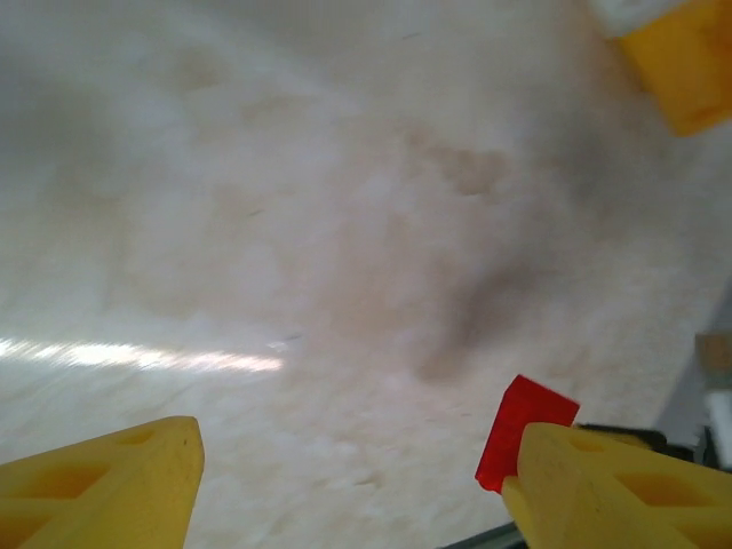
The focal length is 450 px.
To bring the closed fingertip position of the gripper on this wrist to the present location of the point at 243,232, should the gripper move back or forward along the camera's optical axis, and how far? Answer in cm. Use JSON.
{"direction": "forward", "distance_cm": 7.5}

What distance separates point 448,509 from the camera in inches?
13.91

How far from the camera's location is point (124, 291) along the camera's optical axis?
15.1 cm

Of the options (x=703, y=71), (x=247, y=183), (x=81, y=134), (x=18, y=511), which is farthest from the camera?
(x=703, y=71)

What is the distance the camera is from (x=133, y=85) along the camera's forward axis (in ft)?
0.432

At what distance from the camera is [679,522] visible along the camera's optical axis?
5.8 centimetres

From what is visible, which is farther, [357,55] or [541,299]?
[541,299]

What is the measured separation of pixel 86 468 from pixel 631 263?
1.409ft

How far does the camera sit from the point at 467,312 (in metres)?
0.271

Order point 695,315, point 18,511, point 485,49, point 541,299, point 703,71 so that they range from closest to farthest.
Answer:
point 18,511
point 485,49
point 703,71
point 541,299
point 695,315

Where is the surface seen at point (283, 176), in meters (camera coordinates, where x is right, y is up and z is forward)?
(-0.028, 0.038, 0.170)

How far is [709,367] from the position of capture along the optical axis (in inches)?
6.64

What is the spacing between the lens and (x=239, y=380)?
192mm

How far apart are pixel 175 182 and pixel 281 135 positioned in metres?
0.042

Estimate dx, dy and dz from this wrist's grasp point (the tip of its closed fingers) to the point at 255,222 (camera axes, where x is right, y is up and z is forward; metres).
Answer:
(-0.040, 0.055, 0.076)

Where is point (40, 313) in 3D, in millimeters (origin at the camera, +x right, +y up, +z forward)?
(-99, -11, 139)

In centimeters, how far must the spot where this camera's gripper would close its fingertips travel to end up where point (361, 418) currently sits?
16.1

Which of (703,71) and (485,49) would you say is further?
(703,71)

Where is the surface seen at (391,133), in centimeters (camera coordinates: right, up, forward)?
(1.4, 6.2, 19.2)

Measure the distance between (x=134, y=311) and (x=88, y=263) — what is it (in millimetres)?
23

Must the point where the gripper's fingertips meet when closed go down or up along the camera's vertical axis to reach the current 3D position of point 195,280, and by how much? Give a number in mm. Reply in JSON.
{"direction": "up", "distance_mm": 33}

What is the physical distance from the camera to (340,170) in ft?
0.603

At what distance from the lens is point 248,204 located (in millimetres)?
166

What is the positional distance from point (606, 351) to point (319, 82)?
39.3 cm

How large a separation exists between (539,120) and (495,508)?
34.0cm

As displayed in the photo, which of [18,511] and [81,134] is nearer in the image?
[18,511]

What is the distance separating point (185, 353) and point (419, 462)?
0.193 m
